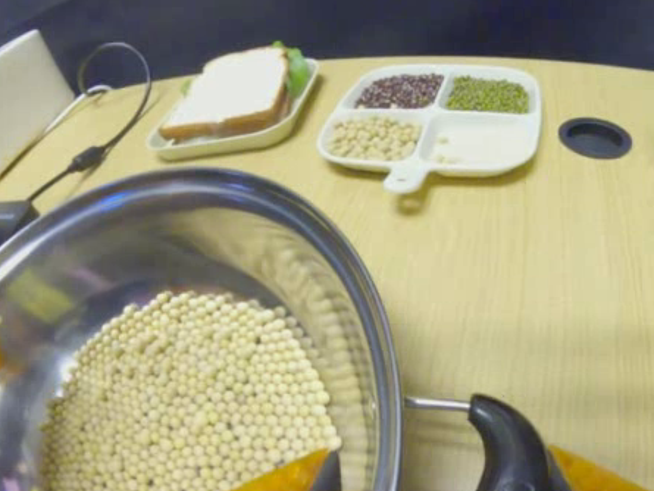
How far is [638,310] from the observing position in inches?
7.93

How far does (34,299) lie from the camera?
0.805 ft

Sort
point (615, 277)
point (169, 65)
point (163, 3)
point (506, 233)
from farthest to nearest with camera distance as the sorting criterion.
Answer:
point (169, 65)
point (163, 3)
point (506, 233)
point (615, 277)

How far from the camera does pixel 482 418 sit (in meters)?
0.126

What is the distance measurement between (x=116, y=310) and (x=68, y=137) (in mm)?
412

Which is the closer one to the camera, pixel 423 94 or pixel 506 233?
pixel 506 233

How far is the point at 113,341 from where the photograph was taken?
0.256 m

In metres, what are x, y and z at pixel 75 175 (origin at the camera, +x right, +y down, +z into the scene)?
(-0.278, -0.088, 0.461)

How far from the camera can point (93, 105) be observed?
0.607 m

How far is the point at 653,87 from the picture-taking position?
1.131 feet

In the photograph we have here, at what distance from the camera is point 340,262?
0.529ft

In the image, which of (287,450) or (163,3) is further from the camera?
(163,3)

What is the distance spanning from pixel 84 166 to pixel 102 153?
2.7 centimetres

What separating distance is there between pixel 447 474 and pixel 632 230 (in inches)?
7.53

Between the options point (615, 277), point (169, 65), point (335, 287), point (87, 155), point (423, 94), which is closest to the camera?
point (335, 287)

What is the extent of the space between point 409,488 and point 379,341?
9.6 cm

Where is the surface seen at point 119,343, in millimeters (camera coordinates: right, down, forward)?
(-124, 61, 255)

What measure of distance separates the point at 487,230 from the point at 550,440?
0.144 meters

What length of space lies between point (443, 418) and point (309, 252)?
103mm

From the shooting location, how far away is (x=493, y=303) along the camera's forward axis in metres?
0.231

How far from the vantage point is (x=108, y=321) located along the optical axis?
10.40 inches

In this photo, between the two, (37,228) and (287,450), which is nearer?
(287,450)

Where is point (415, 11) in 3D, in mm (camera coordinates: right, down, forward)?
(92, -332, 517)
